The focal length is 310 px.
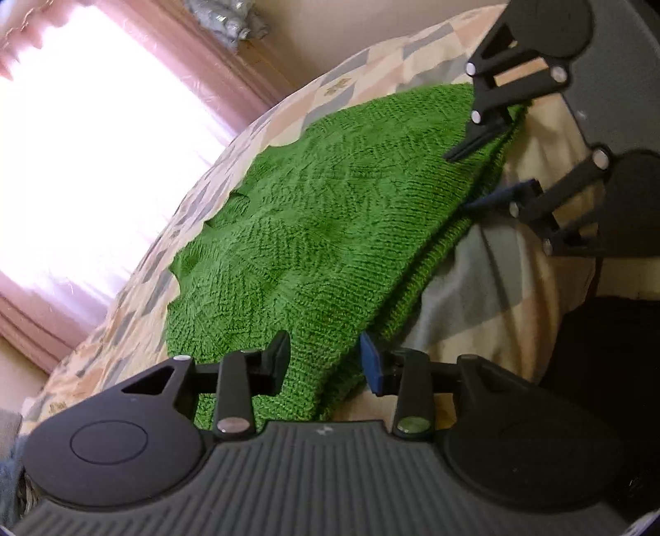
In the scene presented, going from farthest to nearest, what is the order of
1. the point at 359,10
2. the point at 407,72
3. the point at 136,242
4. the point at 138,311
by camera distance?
1. the point at 136,242
2. the point at 359,10
3. the point at 138,311
4. the point at 407,72

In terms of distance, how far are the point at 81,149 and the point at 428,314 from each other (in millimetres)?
2161

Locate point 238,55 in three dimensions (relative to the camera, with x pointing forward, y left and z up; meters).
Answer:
(1.705, 0.625, 1.459)

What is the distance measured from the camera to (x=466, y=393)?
0.073 metres

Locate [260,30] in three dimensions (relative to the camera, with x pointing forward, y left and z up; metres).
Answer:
(1.548, 0.447, 1.538)

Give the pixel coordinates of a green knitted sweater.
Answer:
(314, 231)

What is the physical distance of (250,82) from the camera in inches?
71.37

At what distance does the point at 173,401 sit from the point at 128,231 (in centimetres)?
200.9

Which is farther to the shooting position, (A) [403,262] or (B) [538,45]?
(A) [403,262]

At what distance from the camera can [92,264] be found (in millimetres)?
1529

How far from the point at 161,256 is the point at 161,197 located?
3.554 ft

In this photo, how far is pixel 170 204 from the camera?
1765 millimetres

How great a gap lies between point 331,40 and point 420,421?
2205 mm

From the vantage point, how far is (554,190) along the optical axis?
0.353ft

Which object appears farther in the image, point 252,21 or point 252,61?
point 252,61

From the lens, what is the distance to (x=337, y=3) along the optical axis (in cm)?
133.7

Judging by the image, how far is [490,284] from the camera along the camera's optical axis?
146mm

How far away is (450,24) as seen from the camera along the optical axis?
448mm
